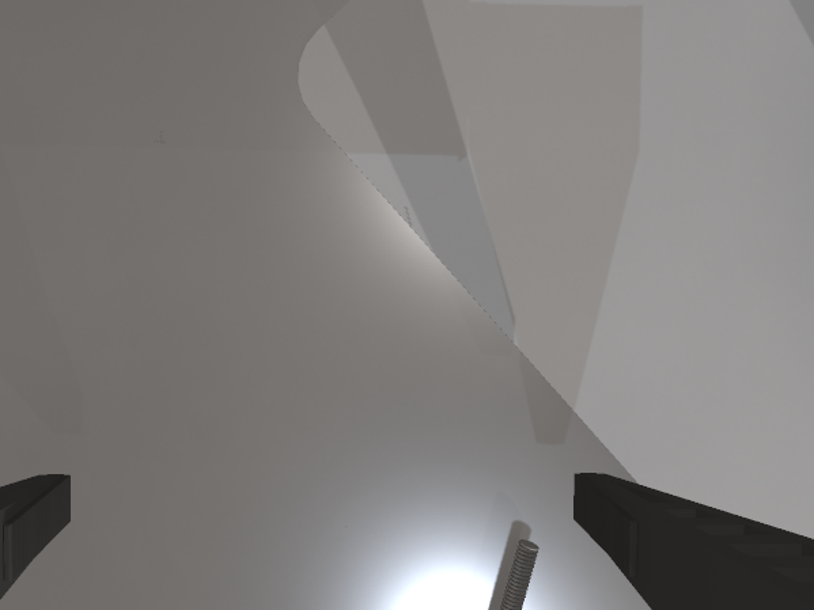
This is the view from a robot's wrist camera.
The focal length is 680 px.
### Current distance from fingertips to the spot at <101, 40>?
~11.6 centimeters

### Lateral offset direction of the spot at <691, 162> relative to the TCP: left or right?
Right

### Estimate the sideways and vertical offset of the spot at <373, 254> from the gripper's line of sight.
Right by 1.2 centimeters; up by 5.2 centimeters

